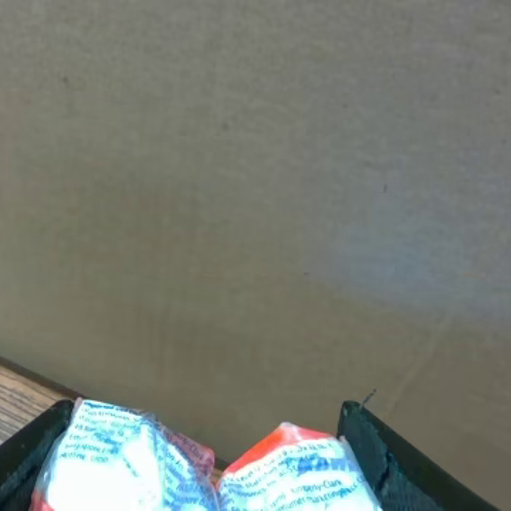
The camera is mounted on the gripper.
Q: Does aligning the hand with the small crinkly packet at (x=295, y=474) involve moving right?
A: yes
